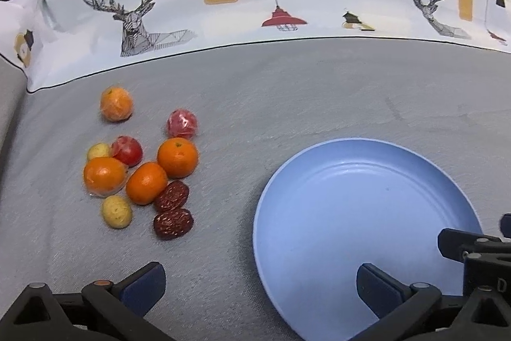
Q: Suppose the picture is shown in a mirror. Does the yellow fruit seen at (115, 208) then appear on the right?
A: Yes.
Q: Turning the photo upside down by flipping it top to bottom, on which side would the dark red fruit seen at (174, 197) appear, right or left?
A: Left.
